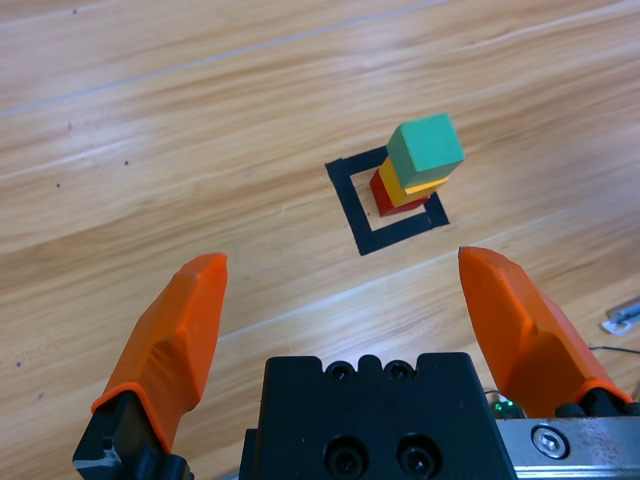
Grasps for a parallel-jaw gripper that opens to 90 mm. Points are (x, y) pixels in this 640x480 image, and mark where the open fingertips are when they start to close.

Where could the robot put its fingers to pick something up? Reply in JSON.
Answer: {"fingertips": [[377, 129], [460, 188]]}

